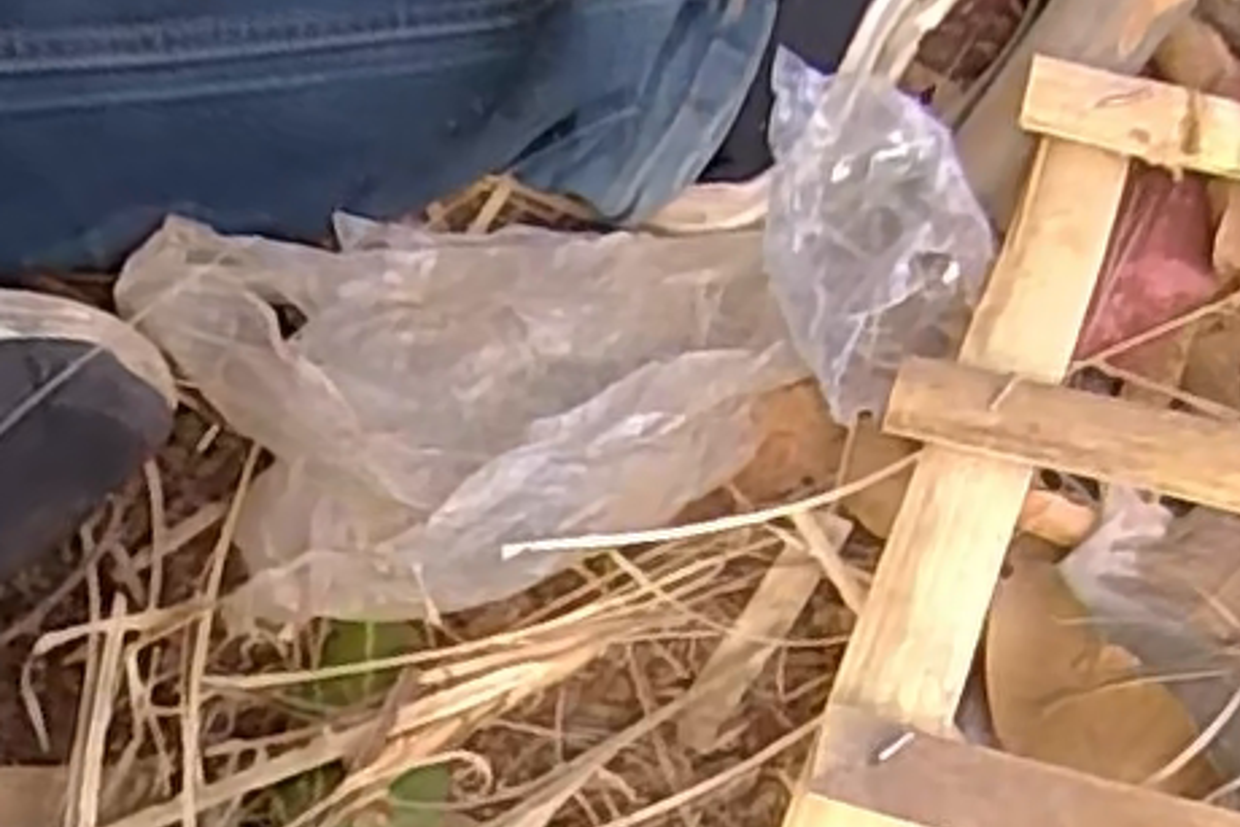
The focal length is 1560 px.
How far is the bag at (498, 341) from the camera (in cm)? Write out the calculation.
Edges: (218, 412), (985, 215)
Physical span ≈ 25.7 cm
Apparent span = √((985 - 218)² + (412 - 215)²) = 792 px
Distance = focal length · physical span / apparent span = 1560 · 25.7 / 792 = 50.6 cm
